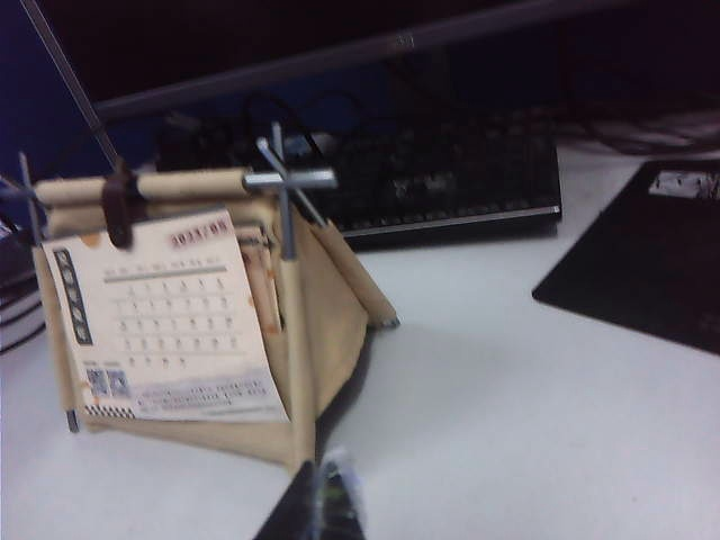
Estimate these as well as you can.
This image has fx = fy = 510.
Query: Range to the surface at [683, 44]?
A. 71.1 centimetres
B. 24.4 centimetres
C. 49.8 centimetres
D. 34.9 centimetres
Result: C
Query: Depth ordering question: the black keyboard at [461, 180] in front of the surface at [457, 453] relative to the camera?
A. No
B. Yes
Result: A
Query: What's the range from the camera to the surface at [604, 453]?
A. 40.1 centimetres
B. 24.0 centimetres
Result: B
